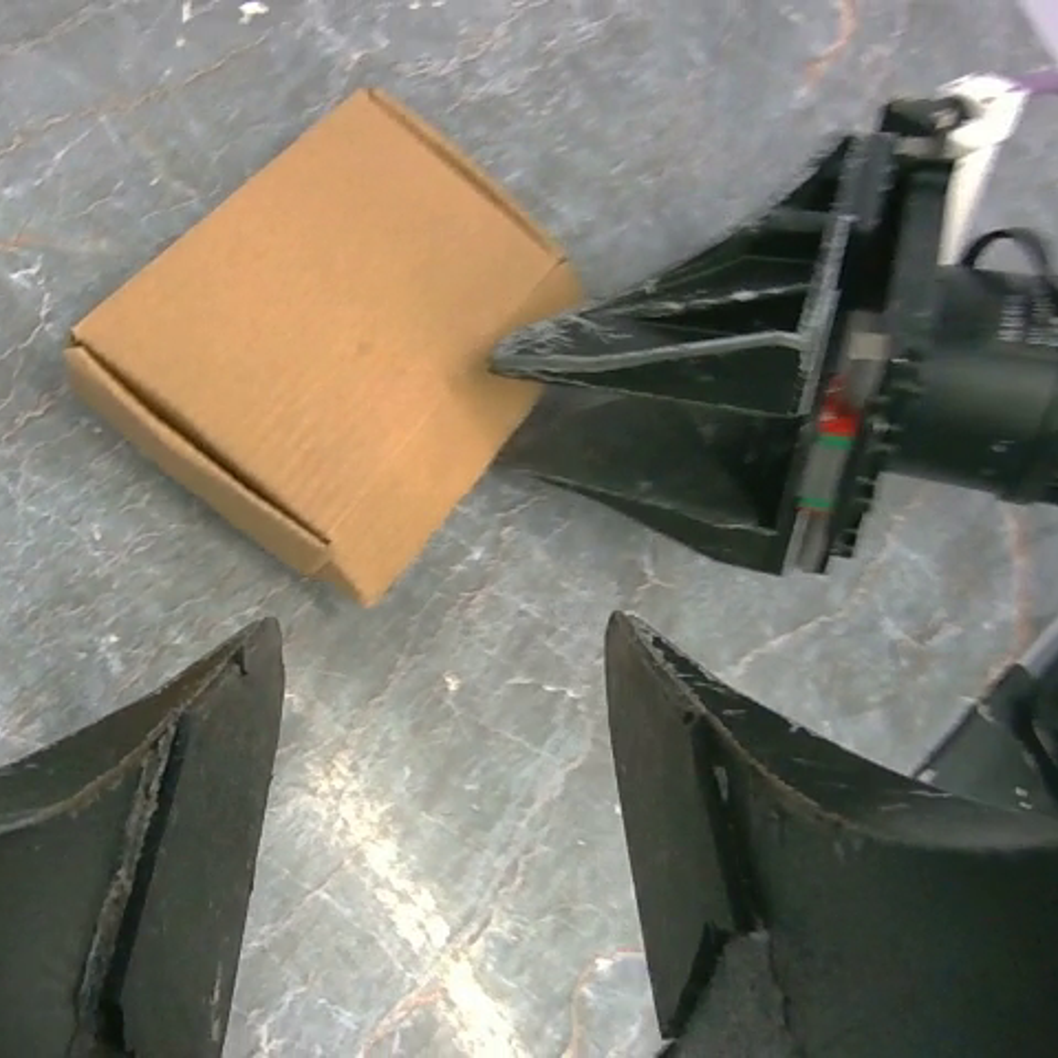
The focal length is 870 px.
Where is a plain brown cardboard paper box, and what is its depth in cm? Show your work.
Position in the image: (292, 362)
Edge pixels: (205, 218), (486, 464)
Size in the image = √((486 - 205)² + (464 - 218)²) = 373 px
Physical size ≈ 10.1 cm
Depth = focal length · physical size / size in the image = 870 · 10.1 / 373 = 23.6 cm
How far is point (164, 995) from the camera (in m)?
0.088
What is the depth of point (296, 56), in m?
0.292
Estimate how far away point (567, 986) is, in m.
0.245
